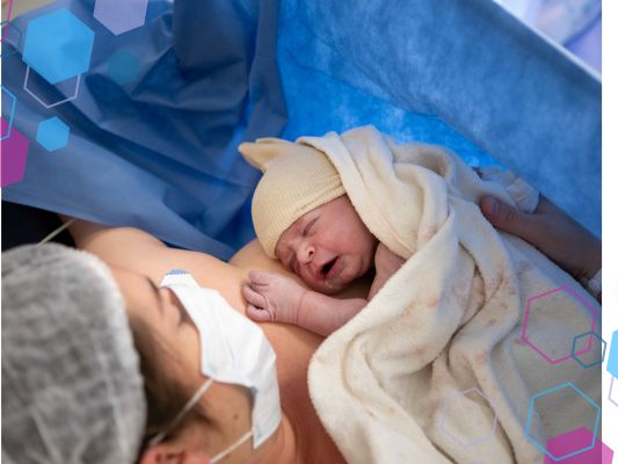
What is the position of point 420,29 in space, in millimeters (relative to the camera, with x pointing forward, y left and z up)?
(695, -105, 192)

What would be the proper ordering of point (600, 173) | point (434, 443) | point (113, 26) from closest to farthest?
point (600, 173), point (434, 443), point (113, 26)

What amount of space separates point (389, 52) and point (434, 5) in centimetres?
10

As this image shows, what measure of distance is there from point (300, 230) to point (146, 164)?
0.26 meters

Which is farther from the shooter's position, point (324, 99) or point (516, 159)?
point (324, 99)

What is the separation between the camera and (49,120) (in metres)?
0.87

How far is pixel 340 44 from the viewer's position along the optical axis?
2.93 feet

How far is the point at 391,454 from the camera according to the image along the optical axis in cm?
65

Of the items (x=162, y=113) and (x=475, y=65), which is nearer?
(x=475, y=65)

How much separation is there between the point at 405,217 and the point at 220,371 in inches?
13.5

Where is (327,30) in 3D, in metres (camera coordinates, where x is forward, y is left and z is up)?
(0.91, -0.02, 0.25)

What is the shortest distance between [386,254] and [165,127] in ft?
1.25

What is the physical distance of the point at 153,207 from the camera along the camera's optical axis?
0.88 m

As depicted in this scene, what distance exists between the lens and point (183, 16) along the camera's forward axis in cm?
98

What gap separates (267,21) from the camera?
3.34ft

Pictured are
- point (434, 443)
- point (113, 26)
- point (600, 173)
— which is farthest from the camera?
point (113, 26)

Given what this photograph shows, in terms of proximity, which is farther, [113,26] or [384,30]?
[113,26]

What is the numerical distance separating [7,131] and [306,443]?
45 centimetres

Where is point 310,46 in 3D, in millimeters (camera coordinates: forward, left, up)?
(995, -2, 251)

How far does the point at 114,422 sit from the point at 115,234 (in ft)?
1.22

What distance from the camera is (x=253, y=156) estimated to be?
3.15ft

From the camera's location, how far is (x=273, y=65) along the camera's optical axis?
1.05 metres

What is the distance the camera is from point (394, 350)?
0.73 metres
